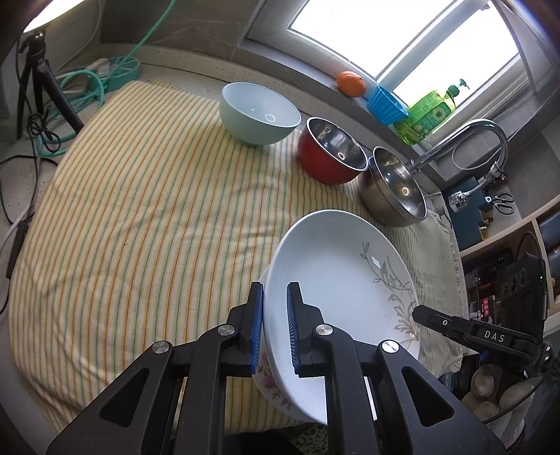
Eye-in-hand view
I want to know how far the leaf-patterned plate located at [336, 273] is from the orange located at [351, 83]. I need it in cm. Round it. Format: JSON
Answer: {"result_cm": 44}
Is the pale blue bowl located at [259, 112] more remote from the camera than the leaf-patterned plate located at [336, 273]? Format: JSON
Answer: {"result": true}
Using depth, how far is pixel [415, 329] from the pale blue bowl located at [259, 112]? I need it in cm. Round it. Format: JSON
Answer: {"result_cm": 33}
Which is at less depth: pixel [237, 267] or pixel [193, 337]? Format: JSON
Answer: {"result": "pixel [193, 337]"}
